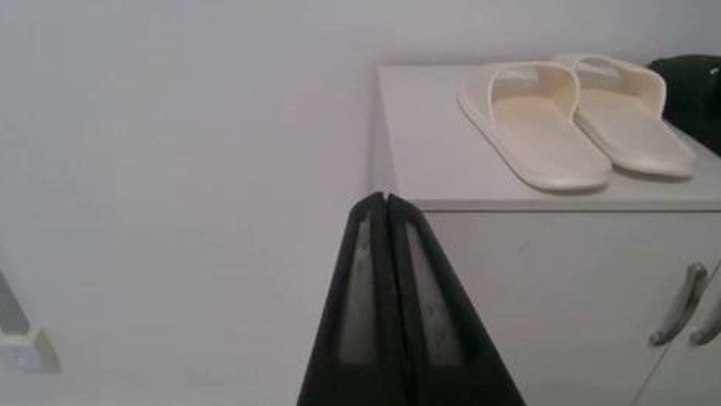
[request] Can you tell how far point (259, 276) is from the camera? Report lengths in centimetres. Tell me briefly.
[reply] About 64.6 cm.
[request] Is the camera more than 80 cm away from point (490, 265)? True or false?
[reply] false
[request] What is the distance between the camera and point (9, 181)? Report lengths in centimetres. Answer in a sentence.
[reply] The camera is 55.2 cm from point (9, 181).
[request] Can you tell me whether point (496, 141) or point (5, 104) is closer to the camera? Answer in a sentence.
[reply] I'd say point (496, 141).
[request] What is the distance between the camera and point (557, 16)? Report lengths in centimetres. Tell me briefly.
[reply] Roughly 49.9 cm.
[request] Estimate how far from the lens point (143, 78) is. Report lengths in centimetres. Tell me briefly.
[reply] Somewhere near 50.1 cm.
